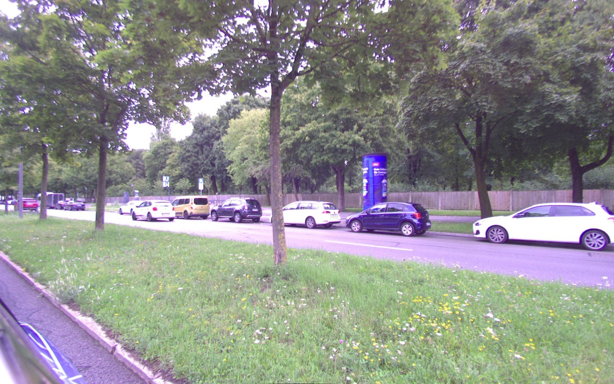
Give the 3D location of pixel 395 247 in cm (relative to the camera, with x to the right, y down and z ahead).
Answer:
(286, 171, 985)

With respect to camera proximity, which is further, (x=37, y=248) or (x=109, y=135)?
(x=109, y=135)

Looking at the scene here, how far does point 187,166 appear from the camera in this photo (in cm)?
6271

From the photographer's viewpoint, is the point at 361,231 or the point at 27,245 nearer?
the point at 27,245

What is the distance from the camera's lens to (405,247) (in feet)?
32.2

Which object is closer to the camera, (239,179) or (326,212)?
(326,212)

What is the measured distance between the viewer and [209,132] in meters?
62.4

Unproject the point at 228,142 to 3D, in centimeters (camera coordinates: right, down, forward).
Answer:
(-1029, -648, 4446)

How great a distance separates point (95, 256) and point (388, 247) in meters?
7.79

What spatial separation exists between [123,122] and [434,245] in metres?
11.9

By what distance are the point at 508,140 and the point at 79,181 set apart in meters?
68.4

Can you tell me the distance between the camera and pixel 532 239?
10.8 m

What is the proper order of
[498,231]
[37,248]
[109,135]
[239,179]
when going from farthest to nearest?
[239,179] → [498,231] → [109,135] → [37,248]

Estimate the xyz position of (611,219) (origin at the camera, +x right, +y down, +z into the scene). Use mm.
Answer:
(9302, 834, 9596)

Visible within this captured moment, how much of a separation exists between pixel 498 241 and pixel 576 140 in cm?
1066

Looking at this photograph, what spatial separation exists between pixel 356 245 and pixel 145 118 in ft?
27.7

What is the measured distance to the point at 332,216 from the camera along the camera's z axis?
16.8 m

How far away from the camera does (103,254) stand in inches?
278

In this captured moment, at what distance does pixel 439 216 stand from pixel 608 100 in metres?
10.9

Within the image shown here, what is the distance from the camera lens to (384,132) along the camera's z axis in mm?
23728

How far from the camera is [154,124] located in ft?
36.2

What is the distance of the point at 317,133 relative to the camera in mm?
21981

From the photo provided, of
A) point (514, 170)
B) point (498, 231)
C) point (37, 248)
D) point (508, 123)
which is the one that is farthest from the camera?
point (514, 170)
